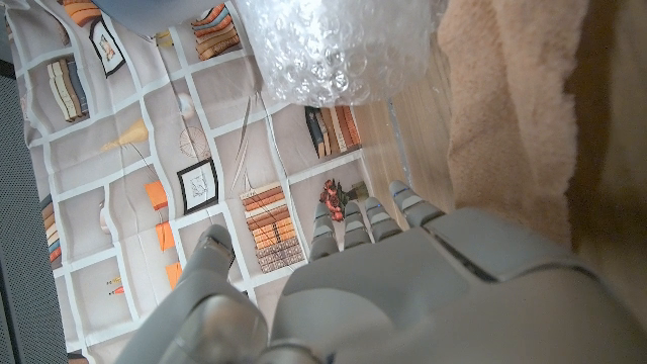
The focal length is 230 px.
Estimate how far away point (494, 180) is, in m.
0.11
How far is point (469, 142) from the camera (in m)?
0.11
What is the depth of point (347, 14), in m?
0.10
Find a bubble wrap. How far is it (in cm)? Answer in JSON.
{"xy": [342, 49], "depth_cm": 10.9}
